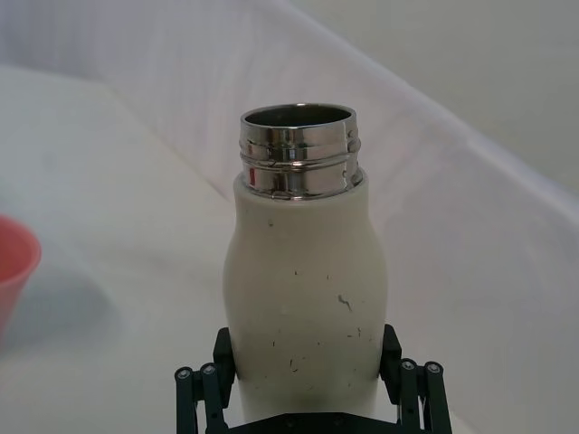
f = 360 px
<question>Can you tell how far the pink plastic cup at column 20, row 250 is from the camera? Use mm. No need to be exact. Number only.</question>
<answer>238</answer>
